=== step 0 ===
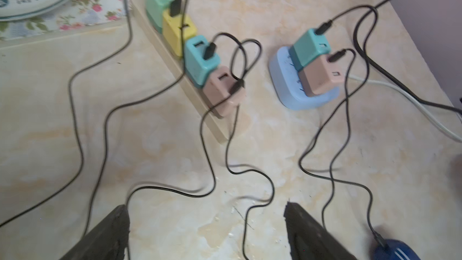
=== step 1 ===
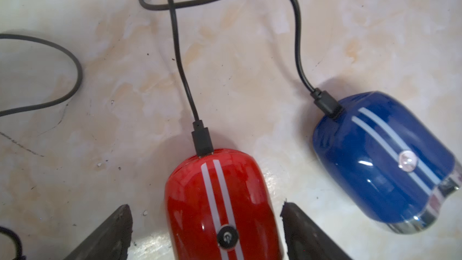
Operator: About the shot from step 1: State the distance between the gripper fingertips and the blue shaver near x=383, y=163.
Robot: 98 mm.
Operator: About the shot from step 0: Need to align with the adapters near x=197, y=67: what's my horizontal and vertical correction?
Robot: Left 7 mm / up 41 mm.
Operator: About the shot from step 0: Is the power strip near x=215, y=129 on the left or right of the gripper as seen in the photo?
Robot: Right.
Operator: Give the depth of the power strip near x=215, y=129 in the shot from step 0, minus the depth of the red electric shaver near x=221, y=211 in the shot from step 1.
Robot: 156 mm.
